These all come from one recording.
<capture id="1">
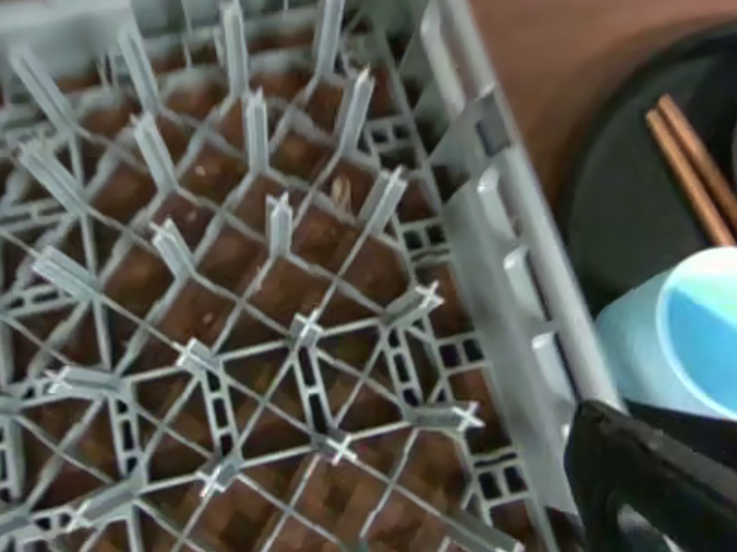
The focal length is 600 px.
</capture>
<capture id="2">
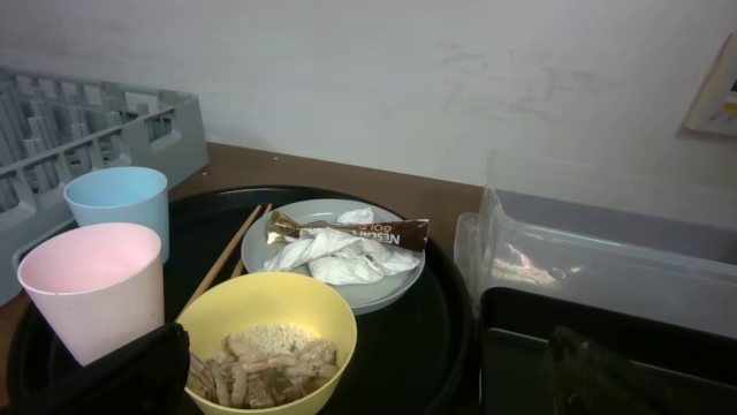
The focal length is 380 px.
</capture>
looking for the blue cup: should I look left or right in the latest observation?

left

